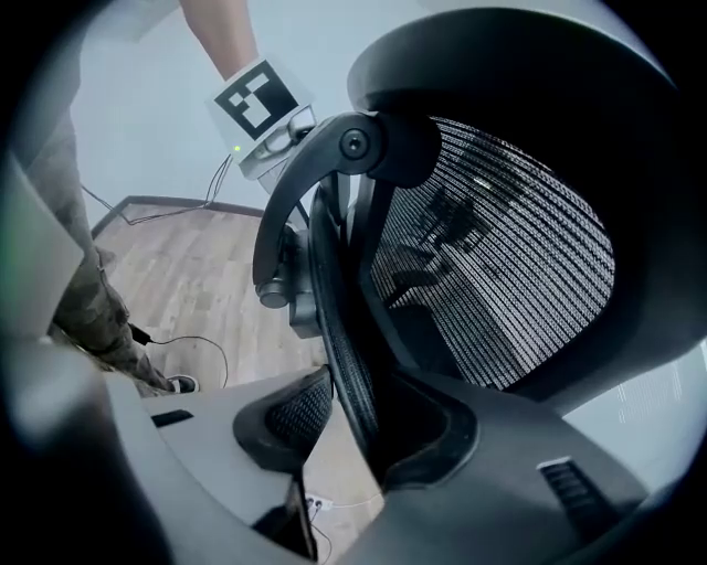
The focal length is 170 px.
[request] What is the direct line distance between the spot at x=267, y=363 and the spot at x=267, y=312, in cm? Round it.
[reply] 32 centimeters
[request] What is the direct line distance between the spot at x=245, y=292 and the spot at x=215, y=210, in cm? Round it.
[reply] 113 centimeters
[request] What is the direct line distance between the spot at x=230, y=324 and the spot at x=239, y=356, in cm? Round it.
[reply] 20 centimeters
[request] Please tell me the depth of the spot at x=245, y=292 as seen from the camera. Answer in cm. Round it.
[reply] 98 centimeters
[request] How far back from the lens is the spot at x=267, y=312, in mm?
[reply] 966 millimeters
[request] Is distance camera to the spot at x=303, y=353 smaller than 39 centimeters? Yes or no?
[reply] no
